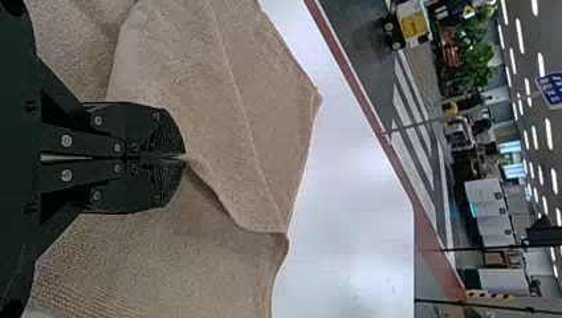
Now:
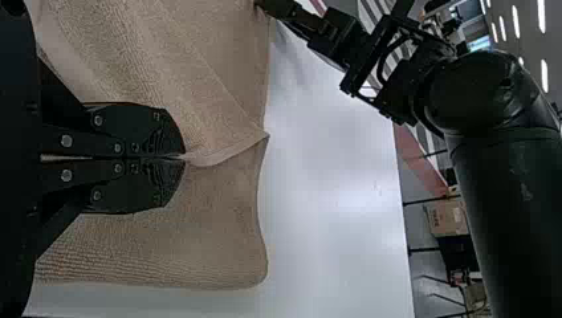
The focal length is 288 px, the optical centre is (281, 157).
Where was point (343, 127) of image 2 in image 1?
[367, 215]
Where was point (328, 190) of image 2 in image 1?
[343, 278]
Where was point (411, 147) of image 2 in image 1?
[429, 239]
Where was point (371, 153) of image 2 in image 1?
[390, 245]
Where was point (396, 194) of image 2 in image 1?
[411, 293]
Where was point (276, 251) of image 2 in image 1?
out of view
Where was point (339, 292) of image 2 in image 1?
out of view
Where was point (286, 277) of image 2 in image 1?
out of view
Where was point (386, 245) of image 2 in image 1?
out of view
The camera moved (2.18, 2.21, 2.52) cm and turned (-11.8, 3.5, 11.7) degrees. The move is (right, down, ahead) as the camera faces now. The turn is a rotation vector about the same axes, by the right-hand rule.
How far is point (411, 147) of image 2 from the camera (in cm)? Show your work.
Match in image 1: (429, 239)
Lens distortion: small
With the camera's turn undone = (429, 239) rotated by (11.8, -3.5, -11.7) degrees = (411, 149)
Disparity in y = 149 − 147 = 2 px, too small to triangulate
Estimated depth ≈ 488.6 cm
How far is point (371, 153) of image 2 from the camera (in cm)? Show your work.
Match in image 1: (390, 245)
Lens distortion: small
With the camera's turn undone = (390, 245) rotated by (11.8, -3.5, -11.7) degrees = (376, 162)
Disparity in y = 162 − 153 = 9 px, too small to triangulate
Estimated depth ≈ 66.5 cm
